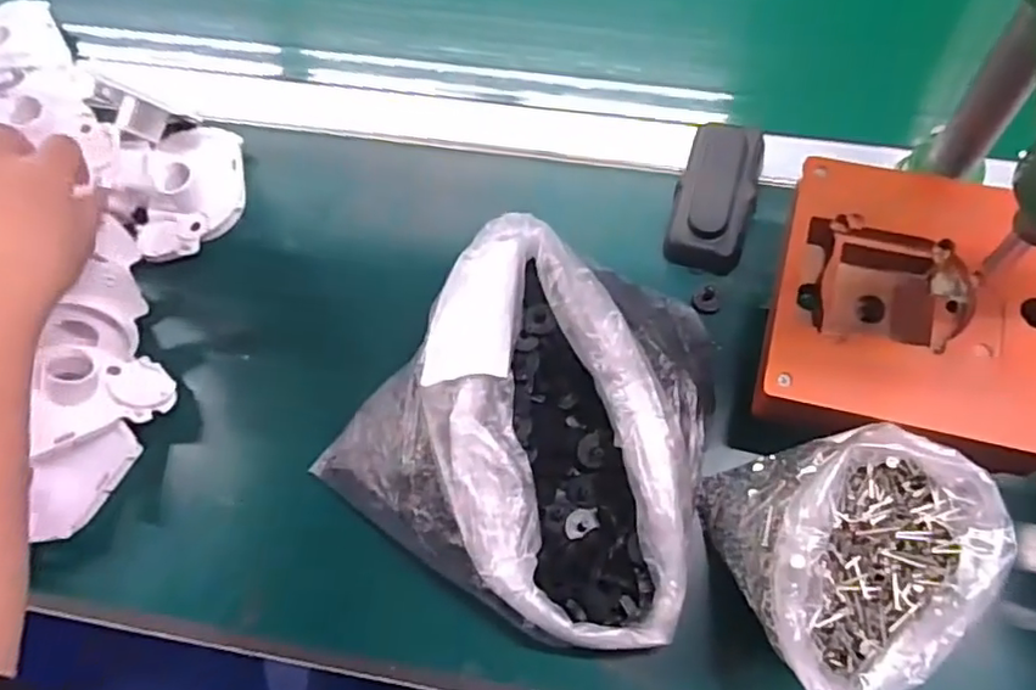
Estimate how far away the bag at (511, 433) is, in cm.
39.6
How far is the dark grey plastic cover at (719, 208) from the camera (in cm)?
47.4
